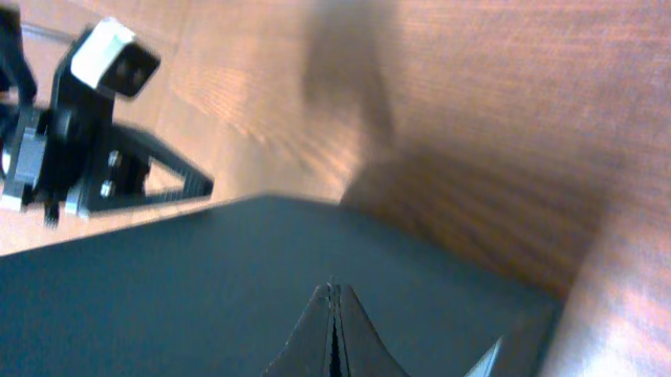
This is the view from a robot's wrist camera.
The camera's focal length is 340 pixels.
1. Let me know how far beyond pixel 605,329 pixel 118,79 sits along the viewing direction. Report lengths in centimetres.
5.4
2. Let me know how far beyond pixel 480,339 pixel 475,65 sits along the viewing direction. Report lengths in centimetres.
11.9
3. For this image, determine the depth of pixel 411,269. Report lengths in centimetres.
18.8
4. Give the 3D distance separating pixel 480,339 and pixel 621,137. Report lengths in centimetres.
14.5
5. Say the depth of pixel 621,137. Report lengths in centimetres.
18.9
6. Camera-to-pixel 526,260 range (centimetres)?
21.5
